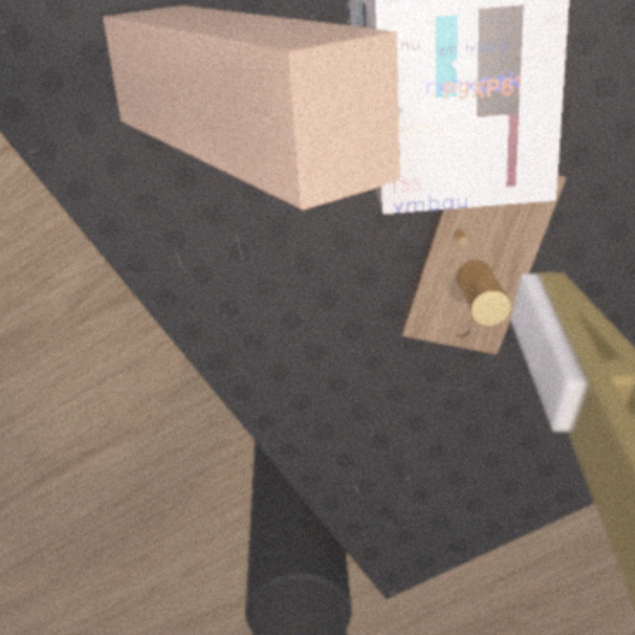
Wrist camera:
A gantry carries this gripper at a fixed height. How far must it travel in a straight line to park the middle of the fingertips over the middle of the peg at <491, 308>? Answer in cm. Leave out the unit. 21.8
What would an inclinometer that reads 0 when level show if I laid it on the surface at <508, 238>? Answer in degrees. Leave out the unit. 0
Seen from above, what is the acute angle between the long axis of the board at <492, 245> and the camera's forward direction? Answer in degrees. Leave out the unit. 18
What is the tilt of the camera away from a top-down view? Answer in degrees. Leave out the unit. 29
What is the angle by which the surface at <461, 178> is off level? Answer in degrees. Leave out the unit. 0
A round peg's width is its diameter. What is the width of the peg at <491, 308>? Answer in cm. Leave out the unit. 2.4
